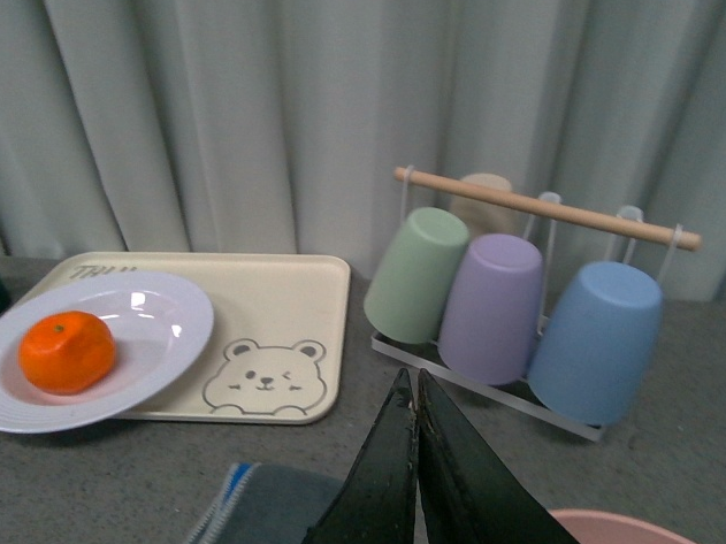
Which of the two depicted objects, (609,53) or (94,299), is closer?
(609,53)

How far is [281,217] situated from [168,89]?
0.189 m

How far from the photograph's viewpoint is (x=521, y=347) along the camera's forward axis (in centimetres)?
35.5

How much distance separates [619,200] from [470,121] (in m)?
0.188

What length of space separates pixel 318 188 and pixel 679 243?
37.0 cm

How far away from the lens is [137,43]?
0.467 m

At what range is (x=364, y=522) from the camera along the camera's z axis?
0.060 m

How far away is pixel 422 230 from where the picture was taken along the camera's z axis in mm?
371

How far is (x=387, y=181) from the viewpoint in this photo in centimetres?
51.4

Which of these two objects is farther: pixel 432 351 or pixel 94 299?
pixel 94 299

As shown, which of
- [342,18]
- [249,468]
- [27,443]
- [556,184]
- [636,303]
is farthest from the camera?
[556,184]

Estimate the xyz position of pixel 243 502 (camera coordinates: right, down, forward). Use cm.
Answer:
(-8.4, 16.2, 31.7)

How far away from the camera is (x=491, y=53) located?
1.523ft

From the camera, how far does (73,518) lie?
0.327 meters

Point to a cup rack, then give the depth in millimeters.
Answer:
(548,208), 392 millimeters

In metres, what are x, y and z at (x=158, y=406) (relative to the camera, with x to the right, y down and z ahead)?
(-0.185, 0.122, 0.410)

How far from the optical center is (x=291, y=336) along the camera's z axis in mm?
494

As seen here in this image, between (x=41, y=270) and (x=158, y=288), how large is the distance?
8.77 inches
